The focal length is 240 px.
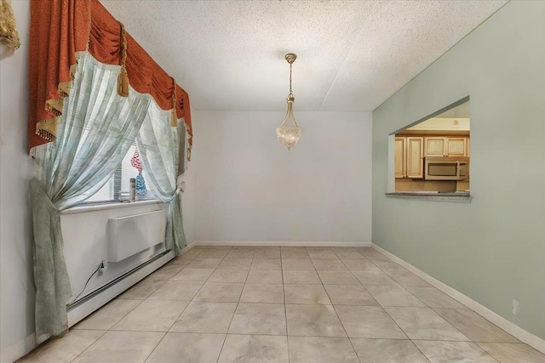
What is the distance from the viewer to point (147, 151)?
2832mm

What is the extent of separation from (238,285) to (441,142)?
5038 millimetres

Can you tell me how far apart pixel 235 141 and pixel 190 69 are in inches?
68.6

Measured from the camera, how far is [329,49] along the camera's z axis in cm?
253

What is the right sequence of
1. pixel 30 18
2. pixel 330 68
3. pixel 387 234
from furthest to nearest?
pixel 387 234
pixel 330 68
pixel 30 18

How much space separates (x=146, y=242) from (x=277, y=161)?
263cm

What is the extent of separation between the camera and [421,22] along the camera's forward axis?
210cm

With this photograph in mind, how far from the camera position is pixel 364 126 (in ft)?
15.1

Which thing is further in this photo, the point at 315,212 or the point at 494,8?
the point at 315,212

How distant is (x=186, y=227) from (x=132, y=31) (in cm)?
292

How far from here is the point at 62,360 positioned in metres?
1.48

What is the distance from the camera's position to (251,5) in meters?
1.93

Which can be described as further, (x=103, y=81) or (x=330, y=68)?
(x=330, y=68)

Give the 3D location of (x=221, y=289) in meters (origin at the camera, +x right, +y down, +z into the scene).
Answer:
(-0.54, 1.15, 2.55)

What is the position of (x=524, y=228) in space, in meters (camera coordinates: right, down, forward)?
(1.81, 0.34, 1.72)

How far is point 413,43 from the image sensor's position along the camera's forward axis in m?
2.40

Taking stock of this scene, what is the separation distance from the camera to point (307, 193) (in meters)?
4.57

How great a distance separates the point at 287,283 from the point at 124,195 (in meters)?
2.15

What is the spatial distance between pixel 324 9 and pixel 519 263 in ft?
8.05

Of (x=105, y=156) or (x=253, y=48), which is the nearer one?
(x=105, y=156)

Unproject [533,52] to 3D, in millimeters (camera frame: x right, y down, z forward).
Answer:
(1829, -907, 1678)

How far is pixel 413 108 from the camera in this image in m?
3.15

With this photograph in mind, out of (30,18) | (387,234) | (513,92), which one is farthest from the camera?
(387,234)
